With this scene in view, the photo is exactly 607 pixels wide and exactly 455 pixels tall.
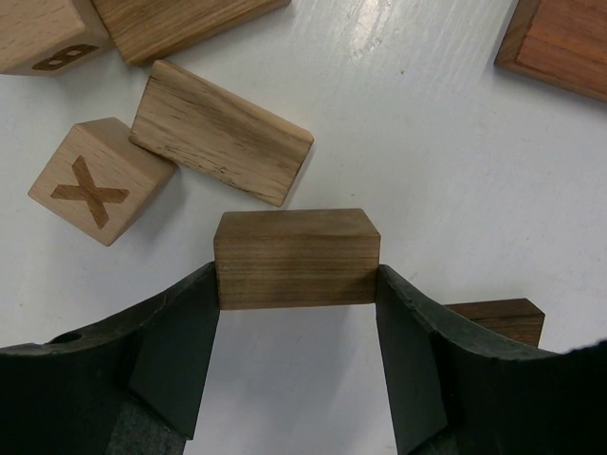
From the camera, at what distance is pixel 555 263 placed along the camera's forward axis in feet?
0.59

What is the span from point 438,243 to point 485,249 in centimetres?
2.3

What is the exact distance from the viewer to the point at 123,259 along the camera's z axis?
0.16 metres

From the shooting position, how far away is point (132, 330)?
0.265ft

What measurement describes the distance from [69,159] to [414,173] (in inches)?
4.98

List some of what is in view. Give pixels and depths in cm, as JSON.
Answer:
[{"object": "tan bar", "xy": [220, 133], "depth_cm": 13.1}, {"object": "brown wood block", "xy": [296, 258], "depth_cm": 13.3}]

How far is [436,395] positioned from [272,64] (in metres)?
0.12

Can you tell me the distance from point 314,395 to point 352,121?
0.461 feet

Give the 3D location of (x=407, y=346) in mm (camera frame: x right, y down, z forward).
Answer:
(25, 31, 97)

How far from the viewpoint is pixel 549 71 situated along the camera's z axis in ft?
0.44

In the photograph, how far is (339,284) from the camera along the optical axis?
13.8 cm

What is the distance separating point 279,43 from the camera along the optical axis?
13.5 centimetres

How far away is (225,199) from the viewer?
15.4 cm

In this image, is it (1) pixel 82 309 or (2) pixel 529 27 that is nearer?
(2) pixel 529 27

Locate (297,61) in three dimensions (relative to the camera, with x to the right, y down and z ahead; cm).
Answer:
(-0.5, -6.1, 13.8)

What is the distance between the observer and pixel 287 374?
0.622 ft

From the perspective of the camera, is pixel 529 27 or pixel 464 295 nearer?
pixel 529 27
